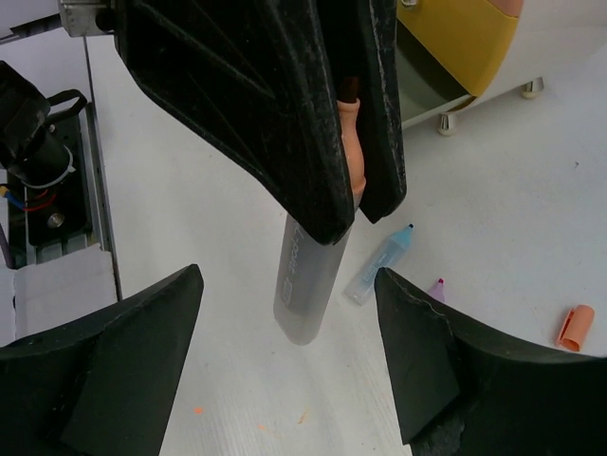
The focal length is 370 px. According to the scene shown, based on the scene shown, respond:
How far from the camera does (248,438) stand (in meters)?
0.328

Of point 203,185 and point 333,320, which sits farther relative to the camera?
point 203,185

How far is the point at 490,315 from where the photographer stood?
35.8cm

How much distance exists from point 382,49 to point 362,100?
12 mm

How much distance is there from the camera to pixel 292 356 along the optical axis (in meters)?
0.356

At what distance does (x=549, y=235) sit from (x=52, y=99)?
62.9 cm

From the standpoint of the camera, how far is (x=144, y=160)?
1.551 feet

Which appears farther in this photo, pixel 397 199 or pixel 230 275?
pixel 230 275

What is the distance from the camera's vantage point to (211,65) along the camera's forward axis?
97 millimetres

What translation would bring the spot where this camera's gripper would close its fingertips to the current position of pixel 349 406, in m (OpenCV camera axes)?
(0.048, 0.139, 0.184)

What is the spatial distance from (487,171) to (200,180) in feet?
1.115

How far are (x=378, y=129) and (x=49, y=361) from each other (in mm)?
85

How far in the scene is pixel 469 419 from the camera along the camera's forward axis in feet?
0.217

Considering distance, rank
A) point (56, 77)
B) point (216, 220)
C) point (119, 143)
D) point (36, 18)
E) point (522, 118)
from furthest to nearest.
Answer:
point (36, 18)
point (56, 77)
point (119, 143)
point (522, 118)
point (216, 220)

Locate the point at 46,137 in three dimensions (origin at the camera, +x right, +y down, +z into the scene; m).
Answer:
(-0.289, -0.109, 0.414)

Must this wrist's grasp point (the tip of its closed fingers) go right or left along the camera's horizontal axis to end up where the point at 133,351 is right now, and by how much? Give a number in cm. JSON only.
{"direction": "left", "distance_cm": 3.5}

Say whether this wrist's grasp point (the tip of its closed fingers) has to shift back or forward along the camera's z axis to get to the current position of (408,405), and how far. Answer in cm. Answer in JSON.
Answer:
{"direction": "back", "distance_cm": 4.7}

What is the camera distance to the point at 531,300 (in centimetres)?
36.1

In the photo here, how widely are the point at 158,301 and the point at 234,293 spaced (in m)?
0.288

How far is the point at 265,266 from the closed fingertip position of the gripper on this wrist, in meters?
0.252

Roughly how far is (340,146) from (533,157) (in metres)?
0.438

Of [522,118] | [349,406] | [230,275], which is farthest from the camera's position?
[522,118]

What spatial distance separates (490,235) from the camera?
393 millimetres

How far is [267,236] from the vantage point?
1.354ft

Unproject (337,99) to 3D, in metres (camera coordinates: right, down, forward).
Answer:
(0.008, -0.034, 0.093)

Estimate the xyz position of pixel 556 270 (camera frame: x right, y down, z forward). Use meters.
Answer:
(0.256, 0.037, 0.372)

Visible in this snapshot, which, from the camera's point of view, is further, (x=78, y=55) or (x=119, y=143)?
(x=78, y=55)
